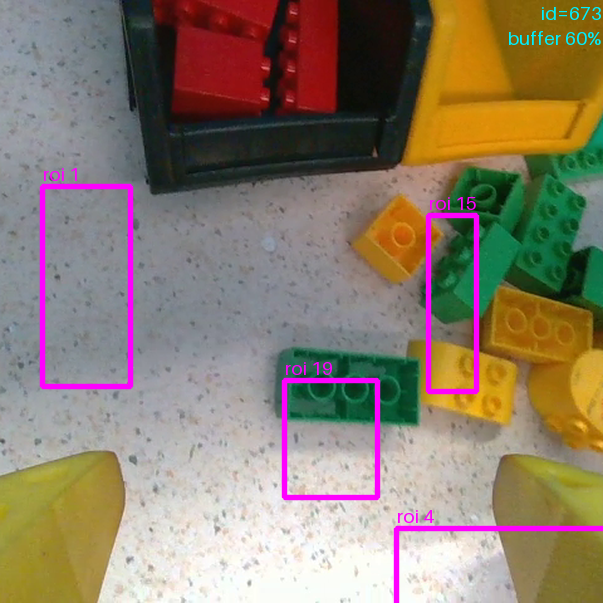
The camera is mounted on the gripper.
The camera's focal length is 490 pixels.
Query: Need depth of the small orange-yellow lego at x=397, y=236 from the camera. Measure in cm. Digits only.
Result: 24.9
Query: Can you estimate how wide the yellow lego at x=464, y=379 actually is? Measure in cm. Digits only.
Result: 3.2
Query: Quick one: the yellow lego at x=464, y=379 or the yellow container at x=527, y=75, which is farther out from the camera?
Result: yellow container
